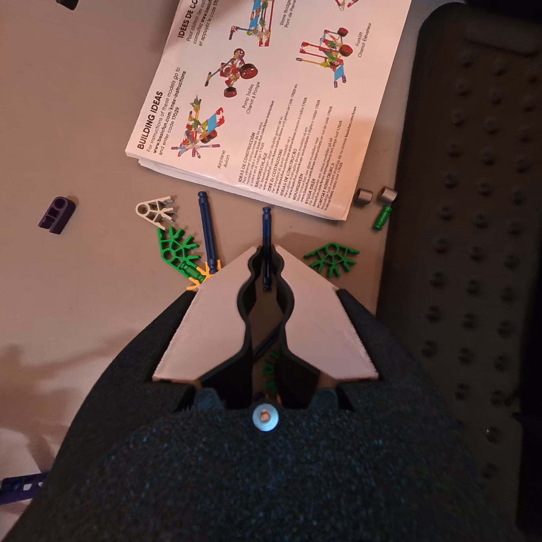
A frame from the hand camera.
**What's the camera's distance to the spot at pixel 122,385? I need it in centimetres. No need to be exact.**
6 centimetres

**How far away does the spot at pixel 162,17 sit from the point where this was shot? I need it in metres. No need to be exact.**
0.16 metres

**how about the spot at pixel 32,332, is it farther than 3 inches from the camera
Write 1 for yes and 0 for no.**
1

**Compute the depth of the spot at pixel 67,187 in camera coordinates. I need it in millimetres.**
150 millimetres

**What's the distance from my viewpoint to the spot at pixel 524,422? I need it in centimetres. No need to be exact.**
14 centimetres

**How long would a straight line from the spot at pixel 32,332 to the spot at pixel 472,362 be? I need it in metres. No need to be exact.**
0.28 metres

